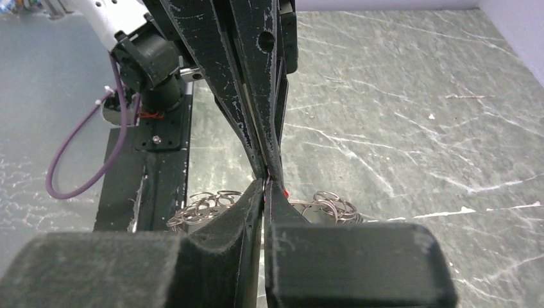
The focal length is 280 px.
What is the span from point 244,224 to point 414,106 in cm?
52.1

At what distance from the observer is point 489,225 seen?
410 millimetres

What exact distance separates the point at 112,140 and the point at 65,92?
0.496ft

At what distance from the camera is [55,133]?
446mm

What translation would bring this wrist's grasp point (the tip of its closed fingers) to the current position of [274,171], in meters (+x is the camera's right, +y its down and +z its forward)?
(0.005, -0.008, 0.002)

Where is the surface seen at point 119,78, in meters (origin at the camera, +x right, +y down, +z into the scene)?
(-0.219, -0.103, 0.385)

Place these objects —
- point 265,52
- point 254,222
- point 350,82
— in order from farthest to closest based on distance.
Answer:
point 350,82 → point 265,52 → point 254,222

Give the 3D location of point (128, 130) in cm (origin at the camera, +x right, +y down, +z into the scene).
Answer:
(-24.2, -3.6, 45.2)

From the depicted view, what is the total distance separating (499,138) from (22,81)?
2.832ft

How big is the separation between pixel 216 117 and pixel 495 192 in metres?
0.47

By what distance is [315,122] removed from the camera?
48.8cm

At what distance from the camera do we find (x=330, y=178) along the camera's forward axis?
436mm

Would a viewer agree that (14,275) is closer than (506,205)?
Yes

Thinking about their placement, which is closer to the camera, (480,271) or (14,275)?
(14,275)

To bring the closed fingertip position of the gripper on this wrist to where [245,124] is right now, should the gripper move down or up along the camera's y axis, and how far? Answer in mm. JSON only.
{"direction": "up", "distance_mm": 33}

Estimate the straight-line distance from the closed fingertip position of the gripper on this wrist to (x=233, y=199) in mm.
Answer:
269

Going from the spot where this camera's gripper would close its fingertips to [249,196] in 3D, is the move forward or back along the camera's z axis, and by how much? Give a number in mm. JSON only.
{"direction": "back", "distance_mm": 31}

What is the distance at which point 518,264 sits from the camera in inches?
15.13

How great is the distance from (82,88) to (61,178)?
0.580 feet

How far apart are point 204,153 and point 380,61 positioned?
405 millimetres

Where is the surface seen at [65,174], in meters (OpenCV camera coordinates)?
(-0.318, 0.032, 0.413)

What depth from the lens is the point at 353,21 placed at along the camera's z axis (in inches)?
25.37

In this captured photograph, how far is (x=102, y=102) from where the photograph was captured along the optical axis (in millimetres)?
478

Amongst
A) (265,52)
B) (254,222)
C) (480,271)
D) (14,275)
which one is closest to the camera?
(14,275)

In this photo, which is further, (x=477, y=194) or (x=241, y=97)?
(x=477, y=194)

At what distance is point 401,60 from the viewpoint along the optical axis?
0.58 metres

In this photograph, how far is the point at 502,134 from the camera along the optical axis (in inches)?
19.63
